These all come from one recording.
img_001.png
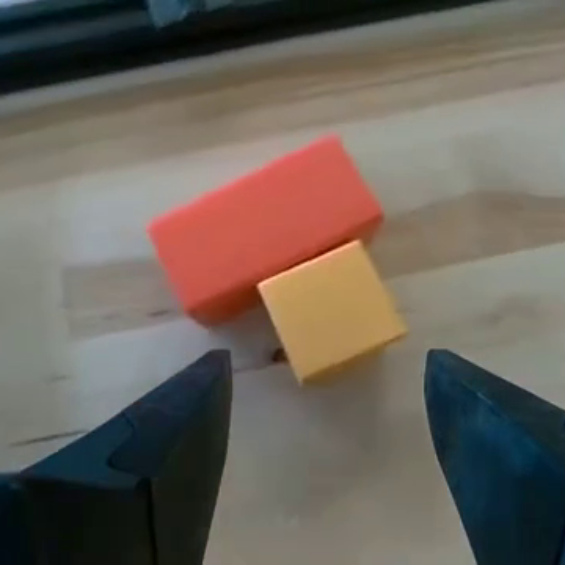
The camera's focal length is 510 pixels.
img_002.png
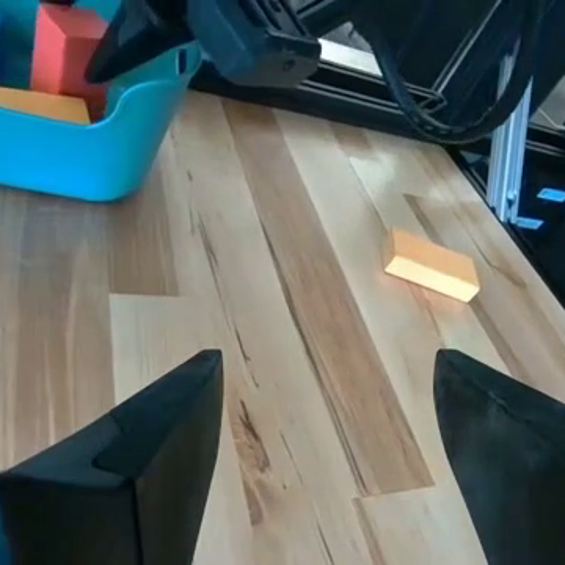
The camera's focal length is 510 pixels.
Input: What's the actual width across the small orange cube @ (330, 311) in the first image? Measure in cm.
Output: Approx. 3.1 cm.
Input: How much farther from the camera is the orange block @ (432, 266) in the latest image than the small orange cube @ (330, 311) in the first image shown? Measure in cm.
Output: 17.8 cm.
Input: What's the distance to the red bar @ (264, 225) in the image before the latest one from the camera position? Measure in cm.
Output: Approx. 14.2 cm.
